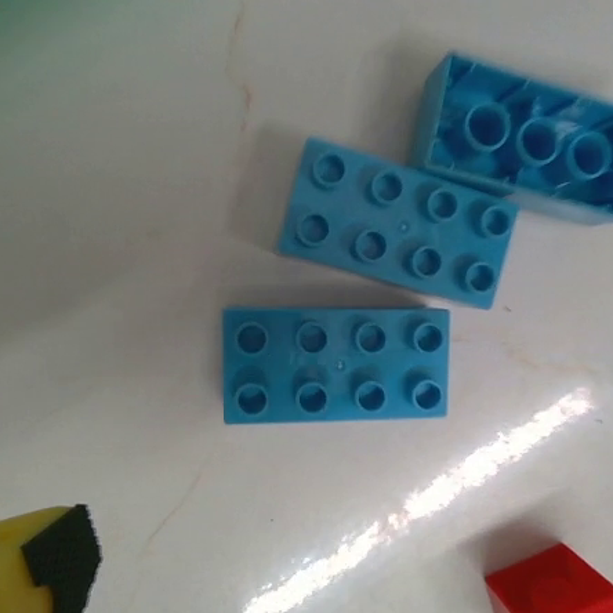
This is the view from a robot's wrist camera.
**Would moving the gripper 41 mm in its pointing direction leave it still before the blue brick at column 548, row 148?**
Yes.

**Relative to the TCP, is the blue lego at column 297, row 365 off to the right?**
No.

**Left or right of the gripper: the blue brick at column 548, row 148?**
Right.

